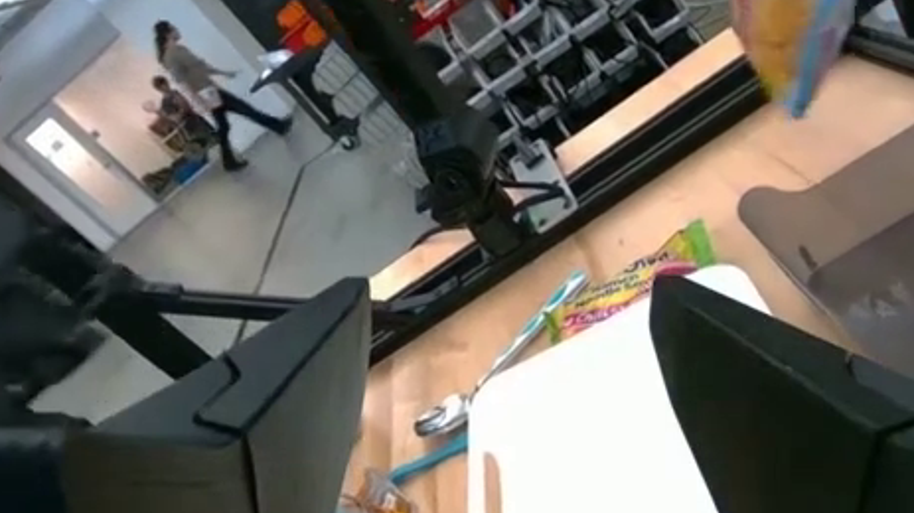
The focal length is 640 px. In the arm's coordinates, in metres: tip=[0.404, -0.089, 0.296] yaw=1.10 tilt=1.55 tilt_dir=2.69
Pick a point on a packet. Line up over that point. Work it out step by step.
Packet: at (684, 255)
Going straight down, the gripper lands: below the image
Error right in the image ≈ 0.038 m
Error up in the image ≈ 0.333 m
Image right, in the arm's axes = (cos(yaw), sin(yaw)) = (cos(1.10), sin(1.10)) = (0.454, 0.891)
Image up, in the arm's axes = (-sin(yaw), cos(yaw)) = (-0.891, 0.454)
Move = error right × image right + error up × image up = 0.038 × (0.454, 0.891) + 0.333 × (-0.891, 0.454) = (-0.279, 0.185) m
Goal = tip + move = (0.404, -0.089) + (-0.279, 0.185) = (0.125, 0.096) m
Length of the move = √((-0.279)² + 0.185²) = 0.335 m
Lined up before the move (within 0.02 m)? 0.335 ≥ 0.02, so no
